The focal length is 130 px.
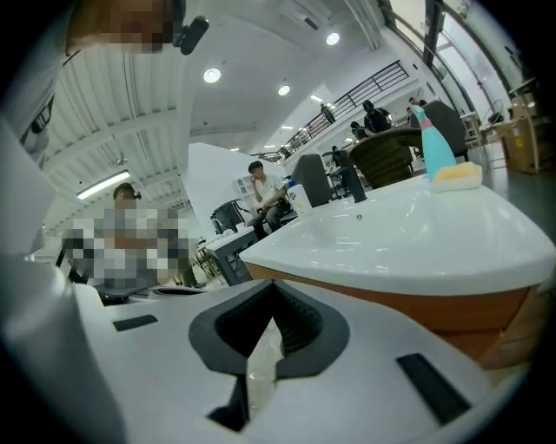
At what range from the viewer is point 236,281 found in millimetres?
1009

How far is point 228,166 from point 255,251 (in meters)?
4.150

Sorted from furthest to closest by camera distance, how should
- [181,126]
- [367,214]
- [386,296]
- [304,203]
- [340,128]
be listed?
[340,128] → [181,126] → [304,203] → [367,214] → [386,296]

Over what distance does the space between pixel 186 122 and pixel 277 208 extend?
196.9 centimetres

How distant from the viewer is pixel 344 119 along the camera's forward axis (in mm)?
4130

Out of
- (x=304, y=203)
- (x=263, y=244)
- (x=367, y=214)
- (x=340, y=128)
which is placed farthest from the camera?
(x=340, y=128)

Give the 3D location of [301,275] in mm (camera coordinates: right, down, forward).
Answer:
(41, 97, 206)

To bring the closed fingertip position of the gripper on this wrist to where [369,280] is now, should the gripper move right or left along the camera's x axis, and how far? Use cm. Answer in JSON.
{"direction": "right", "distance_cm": 10.5}

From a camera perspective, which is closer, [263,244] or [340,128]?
[263,244]

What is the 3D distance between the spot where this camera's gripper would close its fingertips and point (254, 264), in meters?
0.274

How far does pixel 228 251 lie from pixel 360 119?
6.024 meters

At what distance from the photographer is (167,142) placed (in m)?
1.919

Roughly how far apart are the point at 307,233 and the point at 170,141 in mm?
3095

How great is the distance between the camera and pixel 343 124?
14.131 ft

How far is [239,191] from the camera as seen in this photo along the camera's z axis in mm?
3937

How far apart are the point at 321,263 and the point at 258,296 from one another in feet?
0.394

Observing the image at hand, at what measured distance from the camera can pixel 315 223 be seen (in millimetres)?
443

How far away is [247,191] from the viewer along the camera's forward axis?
4.134m

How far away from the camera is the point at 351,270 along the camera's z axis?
5.19 inches

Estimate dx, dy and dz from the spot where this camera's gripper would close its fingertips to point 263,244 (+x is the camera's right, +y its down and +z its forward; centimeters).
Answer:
(-3.6, 3.9, 33.1)

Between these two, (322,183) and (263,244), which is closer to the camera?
(263,244)

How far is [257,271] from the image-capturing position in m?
0.364

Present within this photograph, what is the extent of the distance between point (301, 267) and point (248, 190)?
4210 millimetres

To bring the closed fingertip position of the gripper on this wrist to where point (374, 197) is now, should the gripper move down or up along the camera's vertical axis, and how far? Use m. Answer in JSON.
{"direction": "up", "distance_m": 0.115}

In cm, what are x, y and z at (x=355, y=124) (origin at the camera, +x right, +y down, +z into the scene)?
(177.8, -208.2, 230.6)

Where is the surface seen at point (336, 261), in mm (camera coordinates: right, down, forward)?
(81, 60, 162)

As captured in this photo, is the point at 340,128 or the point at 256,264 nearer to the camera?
the point at 256,264
